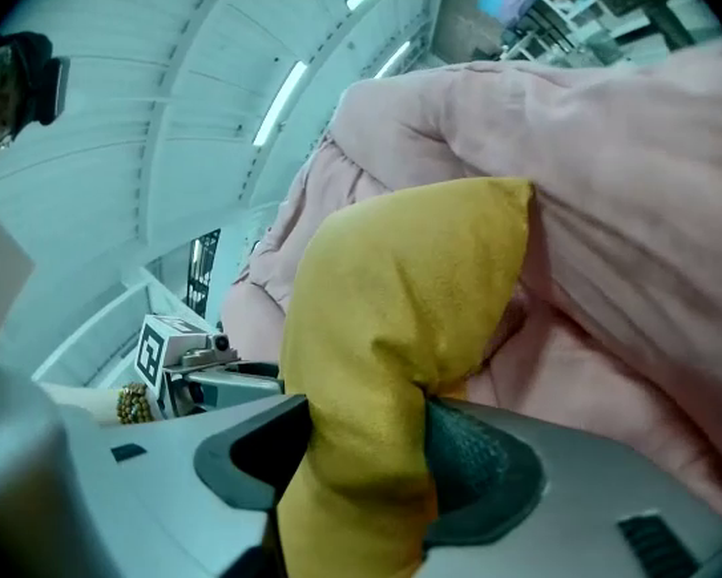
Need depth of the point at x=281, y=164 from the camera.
approximately 3.765 meters
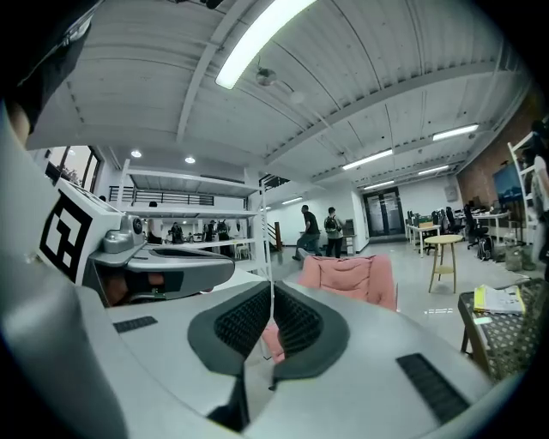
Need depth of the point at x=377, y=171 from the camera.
approximately 3.882 meters
